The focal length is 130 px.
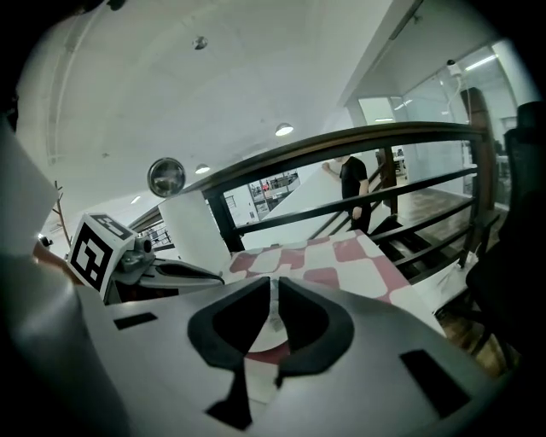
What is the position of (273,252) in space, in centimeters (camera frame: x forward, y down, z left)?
(36.1, 10.7, 0.1)

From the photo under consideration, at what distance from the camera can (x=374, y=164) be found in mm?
1587

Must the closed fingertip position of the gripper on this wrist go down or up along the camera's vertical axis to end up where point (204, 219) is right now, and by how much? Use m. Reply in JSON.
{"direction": "up", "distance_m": 0.040}

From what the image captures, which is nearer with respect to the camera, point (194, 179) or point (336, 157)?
point (336, 157)

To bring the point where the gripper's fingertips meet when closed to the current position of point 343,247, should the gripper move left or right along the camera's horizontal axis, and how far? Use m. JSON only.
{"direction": "right", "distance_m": 0.171}

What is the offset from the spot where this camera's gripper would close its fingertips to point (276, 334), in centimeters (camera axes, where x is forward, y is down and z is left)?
(2.9, 10.6, -1.1)

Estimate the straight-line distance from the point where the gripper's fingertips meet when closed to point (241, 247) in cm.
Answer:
45.1

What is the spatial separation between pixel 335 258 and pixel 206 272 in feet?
0.81

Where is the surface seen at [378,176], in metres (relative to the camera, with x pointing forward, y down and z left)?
(1.598, -0.589, -1.592)

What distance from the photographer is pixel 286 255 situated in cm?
32.5

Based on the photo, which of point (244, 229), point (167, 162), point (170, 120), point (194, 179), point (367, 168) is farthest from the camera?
point (194, 179)

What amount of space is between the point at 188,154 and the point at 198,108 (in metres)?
2.29

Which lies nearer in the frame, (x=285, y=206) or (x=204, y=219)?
(x=204, y=219)

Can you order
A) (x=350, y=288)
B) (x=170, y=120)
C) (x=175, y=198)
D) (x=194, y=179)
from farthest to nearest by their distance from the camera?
1. (x=194, y=179)
2. (x=170, y=120)
3. (x=175, y=198)
4. (x=350, y=288)

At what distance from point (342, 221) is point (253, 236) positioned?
1.54m

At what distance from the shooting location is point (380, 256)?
0.676 ft

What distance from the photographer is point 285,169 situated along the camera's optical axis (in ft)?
1.30

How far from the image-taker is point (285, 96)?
3.06 metres

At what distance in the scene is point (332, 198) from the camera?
1.78 metres

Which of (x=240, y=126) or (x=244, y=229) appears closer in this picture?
(x=244, y=229)

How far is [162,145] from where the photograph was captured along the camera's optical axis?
3.04 m

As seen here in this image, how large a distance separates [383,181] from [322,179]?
0.95 metres

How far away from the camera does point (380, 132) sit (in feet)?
0.97

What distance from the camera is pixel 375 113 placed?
2.10 meters

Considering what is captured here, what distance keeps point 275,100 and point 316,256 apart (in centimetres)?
457.1

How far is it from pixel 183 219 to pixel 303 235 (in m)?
1.97

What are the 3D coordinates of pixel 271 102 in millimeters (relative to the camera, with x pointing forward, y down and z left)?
(3221, -3450, 61)
